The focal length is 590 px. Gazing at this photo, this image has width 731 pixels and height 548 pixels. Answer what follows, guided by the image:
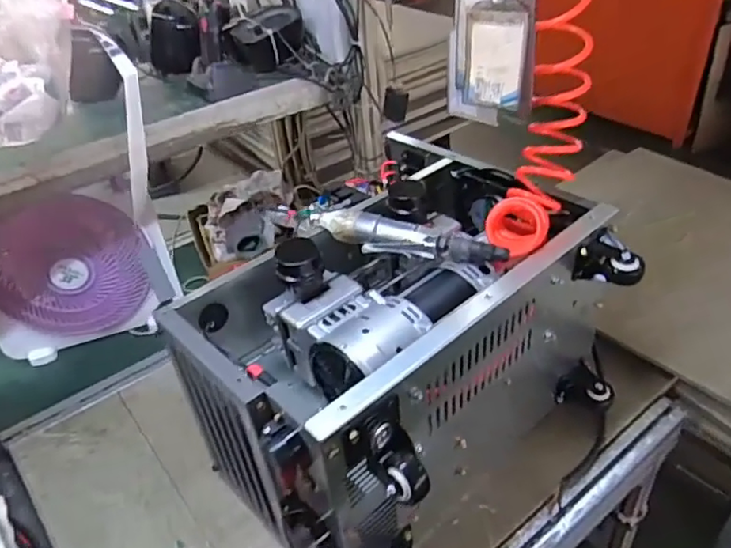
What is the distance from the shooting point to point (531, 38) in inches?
26.50

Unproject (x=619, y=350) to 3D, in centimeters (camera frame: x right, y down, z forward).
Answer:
(43.1, 13.1, 99.1)

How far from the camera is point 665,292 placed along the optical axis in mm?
1411

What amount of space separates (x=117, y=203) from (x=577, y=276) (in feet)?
2.510

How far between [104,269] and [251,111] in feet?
1.276

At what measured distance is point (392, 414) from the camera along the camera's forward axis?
56.8 cm

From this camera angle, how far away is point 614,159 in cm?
163.4

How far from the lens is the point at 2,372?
1117mm

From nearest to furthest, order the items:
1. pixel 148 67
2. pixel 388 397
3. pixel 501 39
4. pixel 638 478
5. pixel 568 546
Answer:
pixel 388 397 → pixel 501 39 → pixel 568 546 → pixel 638 478 → pixel 148 67

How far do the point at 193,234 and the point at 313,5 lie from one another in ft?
1.823

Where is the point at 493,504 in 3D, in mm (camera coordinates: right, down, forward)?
(174, 313, 793)

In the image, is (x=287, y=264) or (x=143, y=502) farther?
(x=143, y=502)

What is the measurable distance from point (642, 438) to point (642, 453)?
2.2 centimetres

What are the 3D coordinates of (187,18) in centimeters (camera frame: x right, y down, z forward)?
(-32.1, -46.1, 107.4)

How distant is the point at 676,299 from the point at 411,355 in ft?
3.489

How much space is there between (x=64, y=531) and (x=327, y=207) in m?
0.593

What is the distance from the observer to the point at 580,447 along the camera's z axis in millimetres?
841

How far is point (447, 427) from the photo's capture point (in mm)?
865

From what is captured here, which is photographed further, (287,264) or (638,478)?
(638,478)

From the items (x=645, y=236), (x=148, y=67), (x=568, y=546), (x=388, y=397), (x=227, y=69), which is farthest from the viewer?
(x=645, y=236)

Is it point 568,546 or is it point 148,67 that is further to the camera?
point 148,67

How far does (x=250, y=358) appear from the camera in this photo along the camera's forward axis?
0.826 metres

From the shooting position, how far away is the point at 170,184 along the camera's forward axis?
1.633 m
